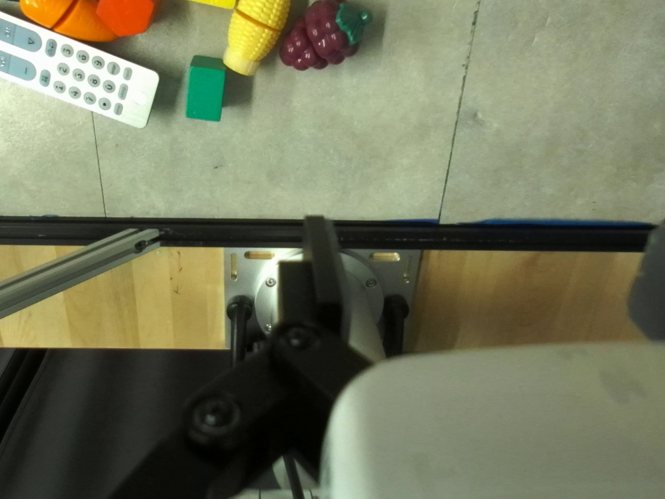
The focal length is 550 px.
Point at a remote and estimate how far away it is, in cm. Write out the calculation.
Location: (29, 55)
Endpoints: (44, 92), (64, 36)
Apparent size = √((64 - 44)² + (92 - 36)²) = 59 px
Real size ≈ 4.6 cm
Depth = focal length · real size / apparent size = 550 · 4.6 / 59 = 42.9 cm
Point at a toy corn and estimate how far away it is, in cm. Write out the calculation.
Location: (258, 21)
Endpoints: (236, 8), (281, 30)
Apparent size = √((281 - 236)² + (30 - 8)²) = 50 px
Real size ≈ 3.5 cm
Depth = focal length · real size / apparent size = 550 · 3.5 / 50 = 38.5 cm
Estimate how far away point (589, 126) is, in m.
0.468
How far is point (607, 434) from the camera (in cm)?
6.8
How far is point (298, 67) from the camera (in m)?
0.417
